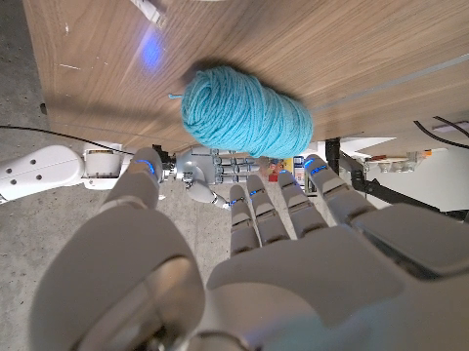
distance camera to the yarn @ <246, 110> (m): 0.300
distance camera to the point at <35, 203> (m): 0.651
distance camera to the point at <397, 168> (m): 1.469
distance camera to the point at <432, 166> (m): 1.814
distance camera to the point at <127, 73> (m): 0.326
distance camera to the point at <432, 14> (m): 0.242
